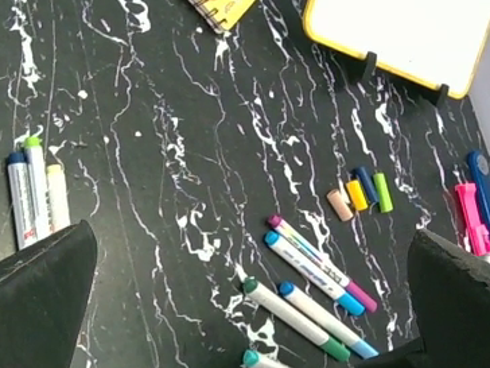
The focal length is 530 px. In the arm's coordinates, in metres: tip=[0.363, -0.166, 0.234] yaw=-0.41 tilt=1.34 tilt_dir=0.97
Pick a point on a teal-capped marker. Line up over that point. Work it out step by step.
Teal-capped marker: at (256, 291)
Going straight down, the gripper lands at: (7, 317)
Gap right in the picture ≈ 0.178 m
Gap up in the picture ≈ 0.036 m
Picture right, in the arm's axes = (cos(yaw), sin(yaw)) = (cos(-0.41), sin(-0.41)) = (0.917, -0.399)
Picture up, in the arm's axes = (-sin(yaw), cos(yaw)) = (0.399, 0.917)
Move = gap right · picture right + gap up · picture up = 0.178 · (0.917, -0.399) + 0.036 · (0.399, 0.917) = (0.178, -0.038) m
Target = tip + move = (0.363, -0.166) + (0.178, -0.038) = (0.541, -0.204) m
Distance to move = √(0.178² + (-0.038)²) = 0.182 m
Lined up to begin with (within 0.02 m)? 0.182 ≥ 0.02, so no
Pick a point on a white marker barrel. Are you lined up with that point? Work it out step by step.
White marker barrel: at (58, 206)
Going straight down, the gripper lands at: (7, 317)
Gap right in the picture ≈ 0.015 m
Gap up in the picture ≈ 0.069 m
Picture right, in the arm's axes = (cos(yaw), sin(yaw)) = (cos(-0.41), sin(-0.41)) = (0.917, -0.399)
Picture up, in the arm's axes = (-sin(yaw), cos(yaw)) = (0.399, 0.917)
Move = gap right · picture right + gap up · picture up = 0.015 · (0.917, -0.399) + 0.069 · (0.399, 0.917) = (0.041, 0.057) m
Target = tip + move = (0.363, -0.166) + (0.041, 0.057) = (0.404, -0.109) m
Distance to move = √(0.041² + 0.057²) = 0.070 m
Lined up (within 0.02 m)? 0.070 ≥ 0.02, so no
